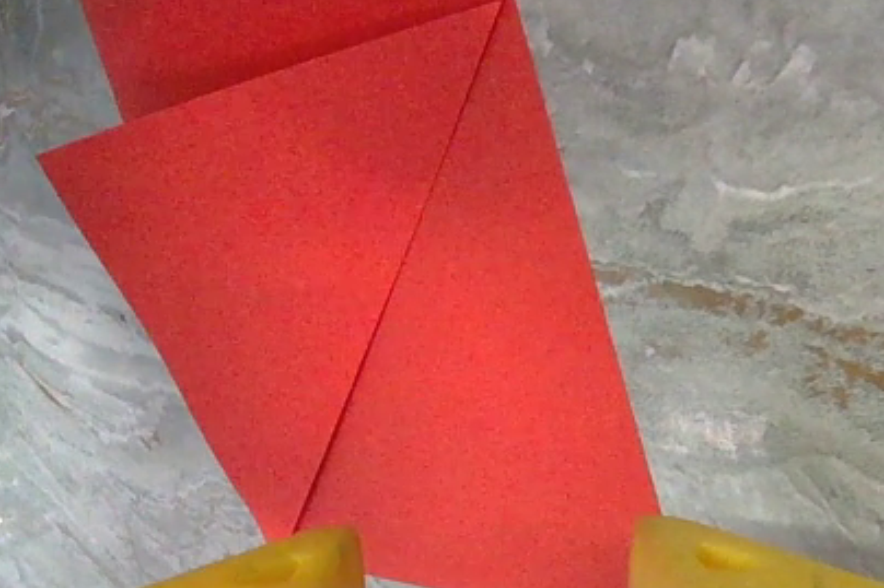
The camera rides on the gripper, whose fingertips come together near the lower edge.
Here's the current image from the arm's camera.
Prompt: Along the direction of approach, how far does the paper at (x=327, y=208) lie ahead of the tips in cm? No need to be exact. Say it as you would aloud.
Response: Six centimetres

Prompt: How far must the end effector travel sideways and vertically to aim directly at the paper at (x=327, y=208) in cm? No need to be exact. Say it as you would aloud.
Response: Three centimetres to the left; two centimetres up

